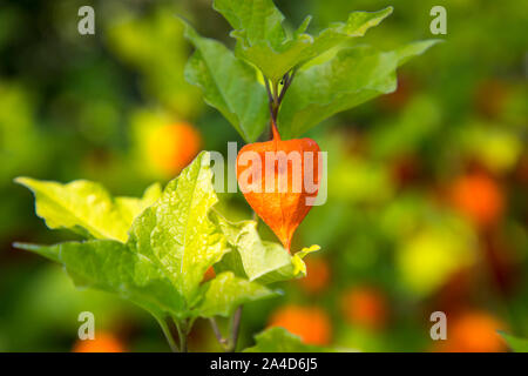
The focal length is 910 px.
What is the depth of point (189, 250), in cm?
39.2
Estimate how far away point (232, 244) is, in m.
0.390
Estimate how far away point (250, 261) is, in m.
0.380
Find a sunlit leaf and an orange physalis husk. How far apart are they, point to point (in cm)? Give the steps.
Sunlit leaf: at (115, 273), depth ≈ 38.2 cm
Orange physalis husk: at (281, 196), depth ≈ 38.5 cm
Offset in the image plane ≈ 7.7 cm
Depth offset = 38.5 − 38.2 = 0.3 cm
Total distance = √(offset in the image plane² + depth offset²) = √(7.7² + 0.3²) = 7.7 cm
